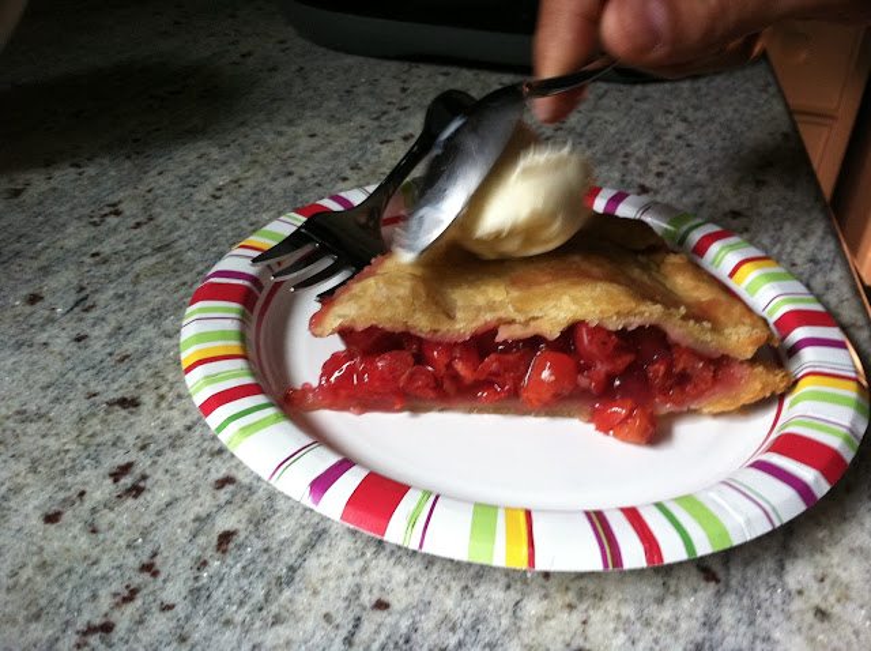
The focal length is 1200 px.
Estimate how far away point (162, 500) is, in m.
0.30
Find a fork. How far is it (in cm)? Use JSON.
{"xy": [364, 218], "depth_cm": 36.9}
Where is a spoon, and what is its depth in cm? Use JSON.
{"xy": [475, 153], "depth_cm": 32.6}
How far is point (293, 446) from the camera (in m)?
0.29
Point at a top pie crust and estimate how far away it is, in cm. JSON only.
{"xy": [551, 293], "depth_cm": 32.8}
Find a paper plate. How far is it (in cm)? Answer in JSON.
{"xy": [530, 455], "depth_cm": 31.8}
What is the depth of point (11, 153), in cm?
45.5
